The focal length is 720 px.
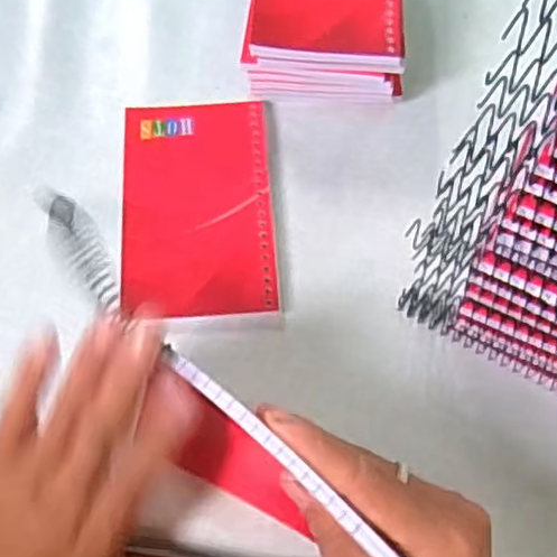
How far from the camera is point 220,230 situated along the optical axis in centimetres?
38.3

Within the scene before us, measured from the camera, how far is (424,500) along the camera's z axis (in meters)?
0.265

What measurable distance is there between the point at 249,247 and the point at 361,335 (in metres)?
0.074

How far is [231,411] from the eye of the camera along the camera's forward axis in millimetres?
275

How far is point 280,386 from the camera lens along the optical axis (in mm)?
357

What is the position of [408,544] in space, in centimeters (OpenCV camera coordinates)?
(4.5, 9.2, 25.5)

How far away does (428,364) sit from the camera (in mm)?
361

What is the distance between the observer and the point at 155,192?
392 mm

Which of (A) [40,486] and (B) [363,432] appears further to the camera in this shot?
(B) [363,432]

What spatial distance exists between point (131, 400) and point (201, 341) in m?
0.082

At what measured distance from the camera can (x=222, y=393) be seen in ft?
0.917

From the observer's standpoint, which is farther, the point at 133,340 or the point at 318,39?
the point at 318,39

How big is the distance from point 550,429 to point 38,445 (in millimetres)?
234

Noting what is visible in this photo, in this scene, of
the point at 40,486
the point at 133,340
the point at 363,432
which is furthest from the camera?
the point at 363,432

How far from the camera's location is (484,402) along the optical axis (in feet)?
1.167

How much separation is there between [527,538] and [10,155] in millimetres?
330

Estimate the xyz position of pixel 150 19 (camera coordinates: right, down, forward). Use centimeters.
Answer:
(-8.0, -16.3, 44.7)

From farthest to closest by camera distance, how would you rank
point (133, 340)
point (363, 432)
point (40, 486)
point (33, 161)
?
point (33, 161) > point (363, 432) > point (40, 486) > point (133, 340)

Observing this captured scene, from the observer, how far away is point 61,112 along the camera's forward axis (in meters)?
0.415

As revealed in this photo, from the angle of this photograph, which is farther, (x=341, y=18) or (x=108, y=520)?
(x=341, y=18)

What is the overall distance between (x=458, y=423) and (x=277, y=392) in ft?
0.290

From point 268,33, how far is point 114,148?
0.107m

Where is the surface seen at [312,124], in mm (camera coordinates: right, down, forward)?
(20, -89, 417)
